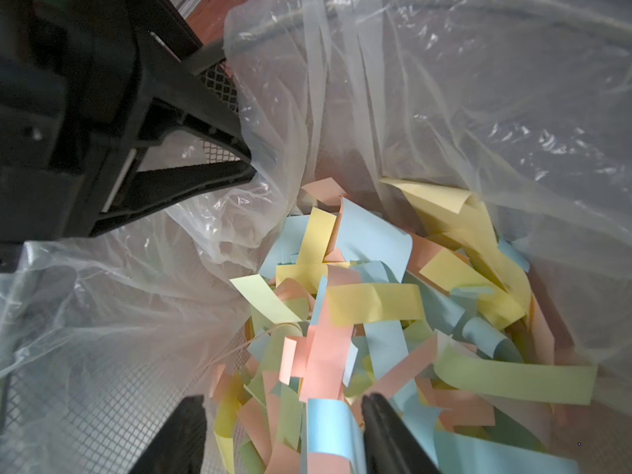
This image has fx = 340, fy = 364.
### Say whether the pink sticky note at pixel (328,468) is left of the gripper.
No

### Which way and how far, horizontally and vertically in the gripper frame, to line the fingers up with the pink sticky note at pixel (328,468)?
1.8 cm to the right and 6.9 cm down

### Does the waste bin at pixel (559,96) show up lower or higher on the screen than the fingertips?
Higher

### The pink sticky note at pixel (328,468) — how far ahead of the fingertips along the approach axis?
2.6 cm

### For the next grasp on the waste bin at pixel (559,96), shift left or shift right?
Right

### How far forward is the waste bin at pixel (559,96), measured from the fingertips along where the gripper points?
4.0 cm

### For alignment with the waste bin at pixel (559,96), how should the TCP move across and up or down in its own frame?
7.8 cm to the right and 7.5 cm up

